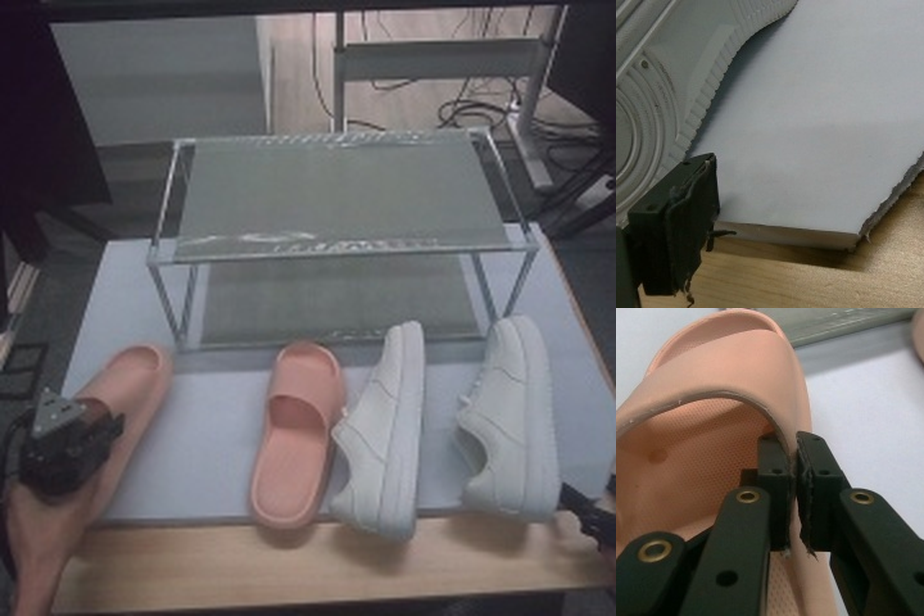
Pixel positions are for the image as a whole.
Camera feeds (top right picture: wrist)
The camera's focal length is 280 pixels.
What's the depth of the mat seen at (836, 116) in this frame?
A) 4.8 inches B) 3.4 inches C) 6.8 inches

A

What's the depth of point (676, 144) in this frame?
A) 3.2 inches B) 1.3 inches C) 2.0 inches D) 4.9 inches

D

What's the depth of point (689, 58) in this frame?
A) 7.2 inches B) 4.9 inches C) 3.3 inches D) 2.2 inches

B

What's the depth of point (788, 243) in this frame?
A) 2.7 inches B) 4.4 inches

B

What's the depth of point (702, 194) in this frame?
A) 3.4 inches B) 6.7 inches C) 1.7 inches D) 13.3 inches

A

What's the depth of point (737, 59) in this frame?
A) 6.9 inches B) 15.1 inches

A

